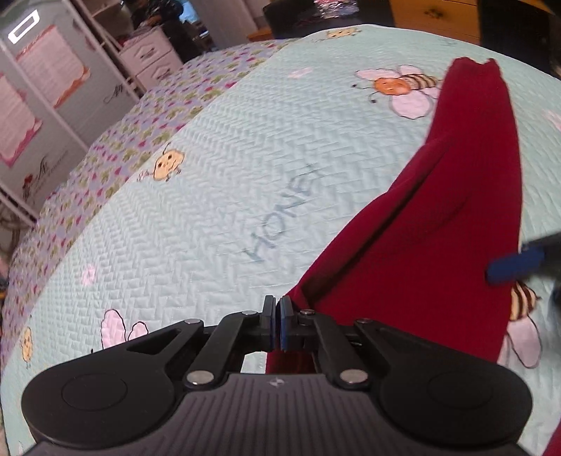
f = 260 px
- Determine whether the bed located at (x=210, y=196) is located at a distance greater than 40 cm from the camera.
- no
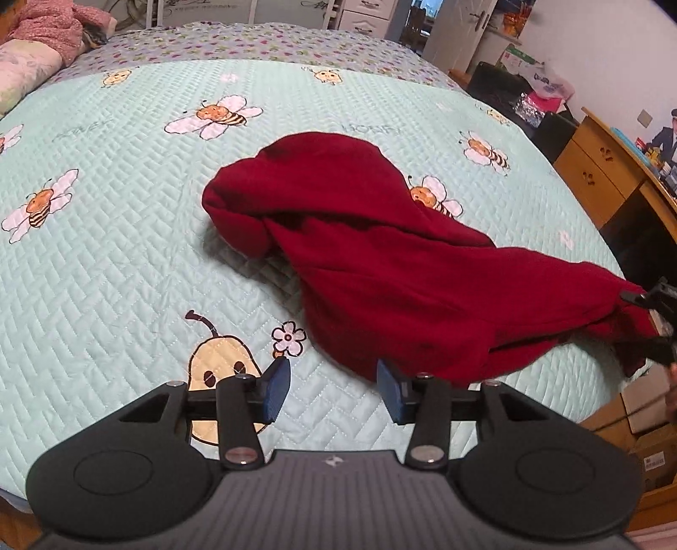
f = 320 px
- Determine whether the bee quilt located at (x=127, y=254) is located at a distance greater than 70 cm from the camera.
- no
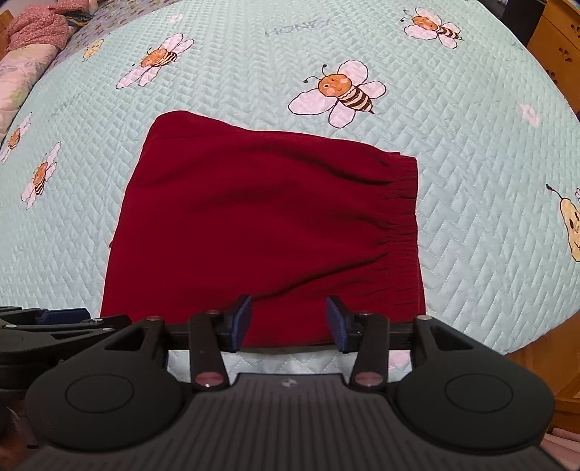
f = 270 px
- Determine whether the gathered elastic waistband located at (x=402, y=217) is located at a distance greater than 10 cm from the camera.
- yes
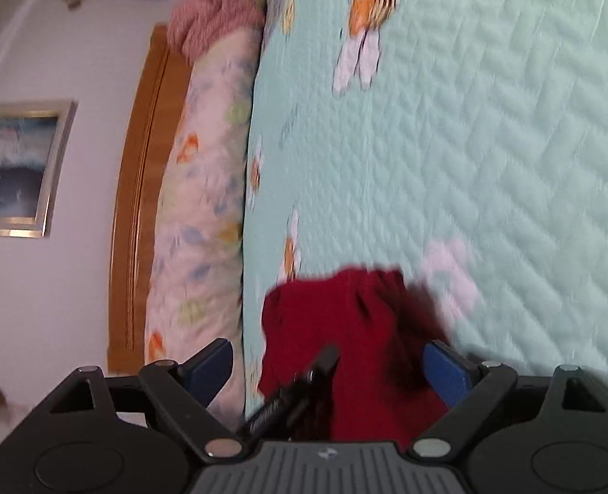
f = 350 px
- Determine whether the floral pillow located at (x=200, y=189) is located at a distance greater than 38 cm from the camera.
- yes
